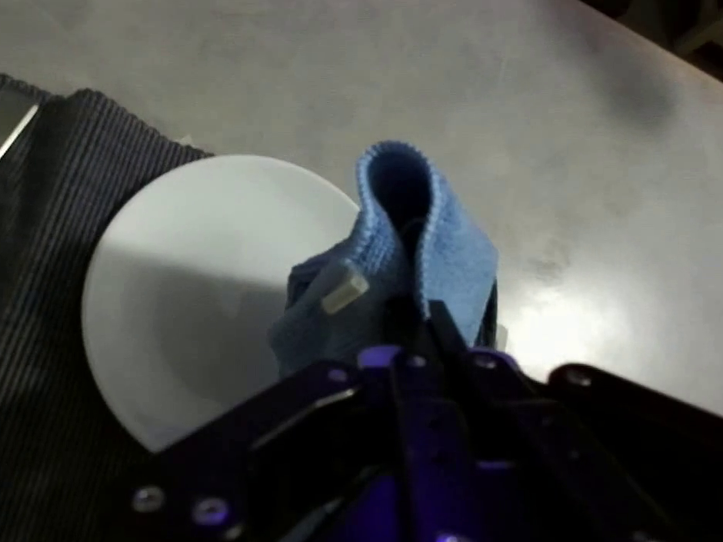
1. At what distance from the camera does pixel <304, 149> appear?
28.5 cm
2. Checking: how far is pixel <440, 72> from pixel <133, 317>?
21.6 cm
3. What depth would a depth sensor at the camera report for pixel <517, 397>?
11.1 cm
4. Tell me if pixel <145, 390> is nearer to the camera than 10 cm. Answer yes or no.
no
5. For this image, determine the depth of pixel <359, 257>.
15.7 cm
